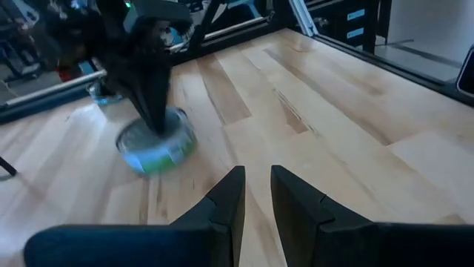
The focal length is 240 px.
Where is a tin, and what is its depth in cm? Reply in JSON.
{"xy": [157, 144], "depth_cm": 26.3}
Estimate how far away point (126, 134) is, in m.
0.284
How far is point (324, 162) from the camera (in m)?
0.215
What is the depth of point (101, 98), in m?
0.453
